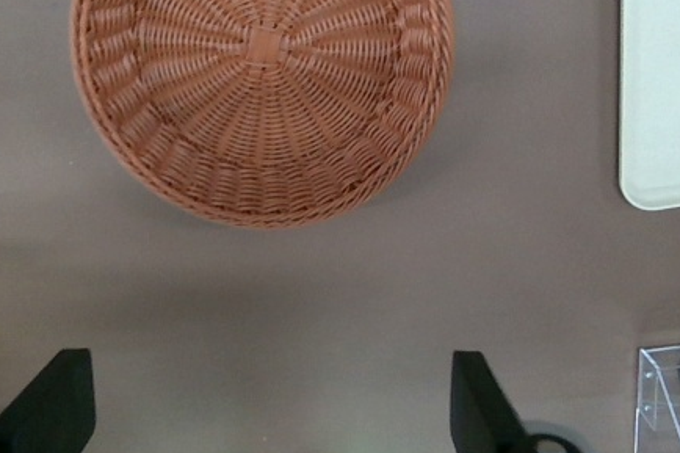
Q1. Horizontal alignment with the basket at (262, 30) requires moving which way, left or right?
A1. Left.

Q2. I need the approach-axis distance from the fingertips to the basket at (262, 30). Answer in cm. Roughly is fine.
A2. 36 cm.

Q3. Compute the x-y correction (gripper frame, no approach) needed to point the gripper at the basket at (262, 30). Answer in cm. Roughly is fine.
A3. 4 cm left; 10 cm up.

